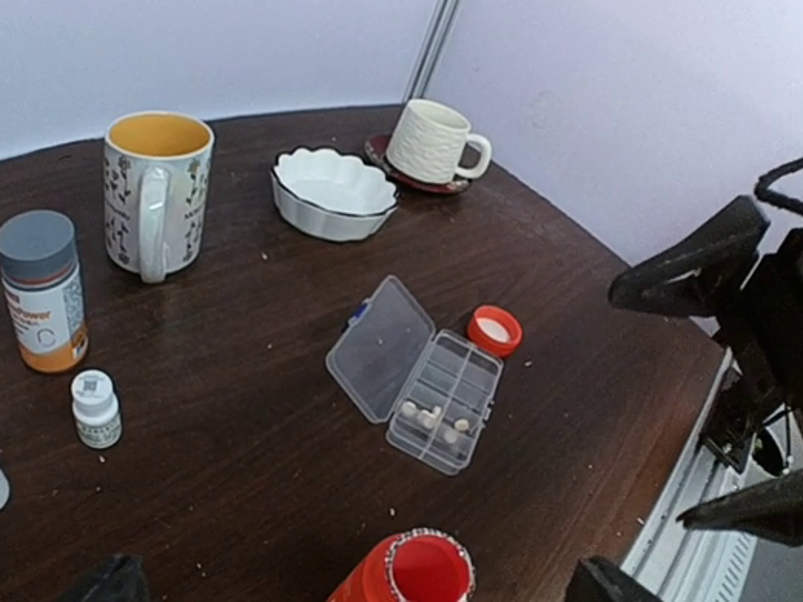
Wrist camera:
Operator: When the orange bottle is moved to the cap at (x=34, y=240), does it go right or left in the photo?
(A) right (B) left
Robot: B
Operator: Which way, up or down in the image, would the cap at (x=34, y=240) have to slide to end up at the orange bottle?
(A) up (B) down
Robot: B
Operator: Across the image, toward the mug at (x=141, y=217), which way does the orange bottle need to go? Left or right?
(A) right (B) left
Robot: B
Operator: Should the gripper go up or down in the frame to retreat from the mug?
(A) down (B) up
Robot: A
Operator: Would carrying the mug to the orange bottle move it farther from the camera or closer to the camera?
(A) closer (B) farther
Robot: A
